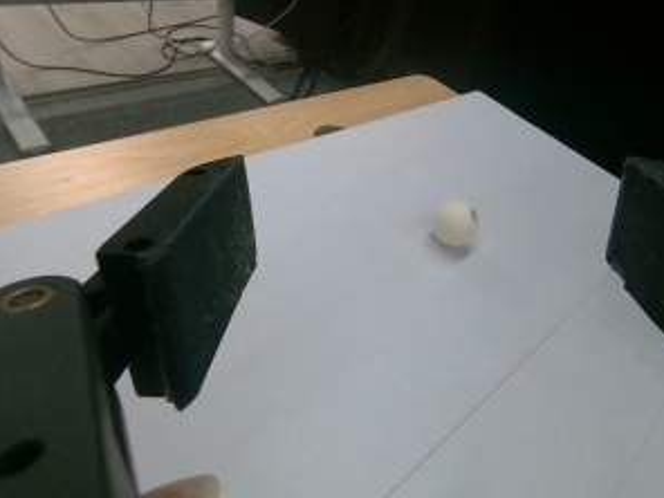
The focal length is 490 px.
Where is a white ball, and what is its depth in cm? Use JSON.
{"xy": [456, 216], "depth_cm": 40.7}
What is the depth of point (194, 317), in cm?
8.0
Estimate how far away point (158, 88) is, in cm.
179.6
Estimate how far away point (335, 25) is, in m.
1.862
